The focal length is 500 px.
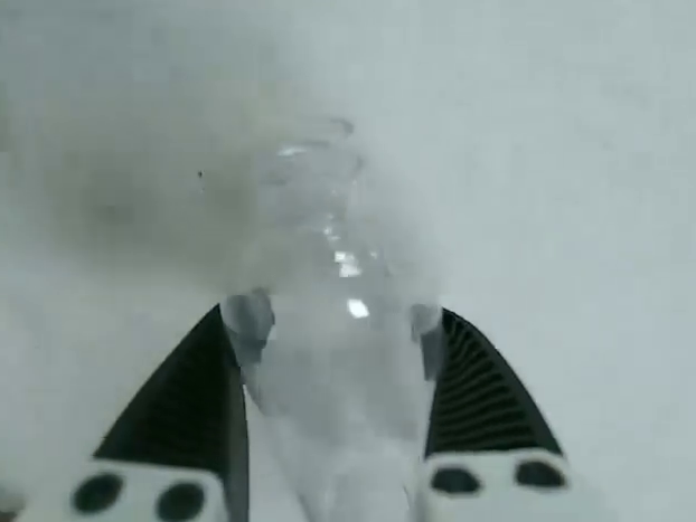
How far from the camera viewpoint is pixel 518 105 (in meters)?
0.12

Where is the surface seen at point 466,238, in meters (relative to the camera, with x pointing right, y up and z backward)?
(0.030, 0.006, -0.128)

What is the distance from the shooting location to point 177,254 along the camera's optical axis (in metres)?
0.14

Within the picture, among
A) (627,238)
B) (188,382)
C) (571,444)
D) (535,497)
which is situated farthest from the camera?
(571,444)

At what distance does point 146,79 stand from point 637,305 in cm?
13.5

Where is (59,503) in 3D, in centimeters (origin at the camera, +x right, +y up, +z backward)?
(-4.0, -3.4, -7.1)

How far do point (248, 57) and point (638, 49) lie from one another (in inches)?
3.38

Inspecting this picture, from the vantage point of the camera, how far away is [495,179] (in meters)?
0.12

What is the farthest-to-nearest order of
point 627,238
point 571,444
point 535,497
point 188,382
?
point 571,444, point 627,238, point 188,382, point 535,497

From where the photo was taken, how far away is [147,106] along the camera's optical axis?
0.12 meters

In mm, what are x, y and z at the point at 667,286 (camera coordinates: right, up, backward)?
(83, -7, -130)

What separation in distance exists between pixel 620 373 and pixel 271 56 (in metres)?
0.13

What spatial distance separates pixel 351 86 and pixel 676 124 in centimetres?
7.5

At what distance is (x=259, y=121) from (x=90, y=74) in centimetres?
4.0

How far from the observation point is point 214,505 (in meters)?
0.07

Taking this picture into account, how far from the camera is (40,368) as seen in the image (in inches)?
6.17

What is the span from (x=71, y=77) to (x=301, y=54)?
55 mm

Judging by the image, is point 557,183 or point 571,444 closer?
point 557,183

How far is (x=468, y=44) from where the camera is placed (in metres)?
0.11

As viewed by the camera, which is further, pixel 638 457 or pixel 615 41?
pixel 638 457

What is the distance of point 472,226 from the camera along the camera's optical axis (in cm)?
12.6

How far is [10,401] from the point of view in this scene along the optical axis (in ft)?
0.54
